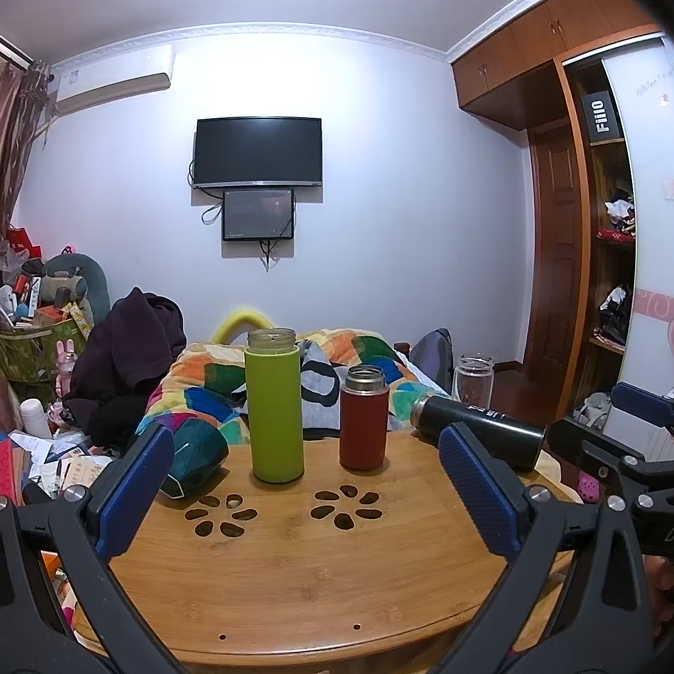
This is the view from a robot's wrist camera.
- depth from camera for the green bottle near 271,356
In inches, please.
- around 12.9 in
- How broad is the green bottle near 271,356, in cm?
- around 6.0 cm
